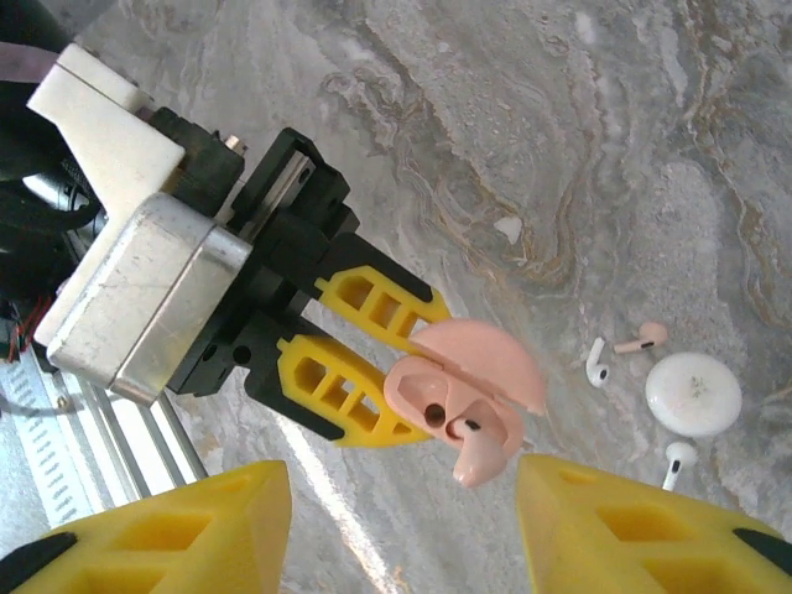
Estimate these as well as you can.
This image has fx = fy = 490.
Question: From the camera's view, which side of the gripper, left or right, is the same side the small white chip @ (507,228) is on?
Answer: right

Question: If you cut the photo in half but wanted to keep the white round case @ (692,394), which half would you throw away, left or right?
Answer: left

